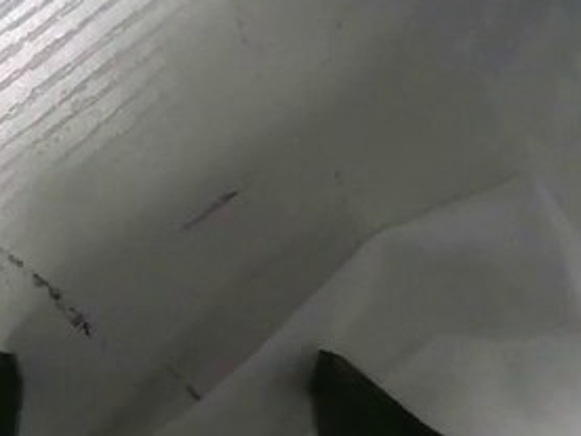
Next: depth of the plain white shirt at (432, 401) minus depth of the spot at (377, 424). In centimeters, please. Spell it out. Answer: Five centimetres
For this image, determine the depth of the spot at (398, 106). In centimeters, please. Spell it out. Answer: Fourteen centimetres
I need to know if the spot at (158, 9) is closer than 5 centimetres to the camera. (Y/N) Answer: N
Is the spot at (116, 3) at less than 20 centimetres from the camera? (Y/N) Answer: Y
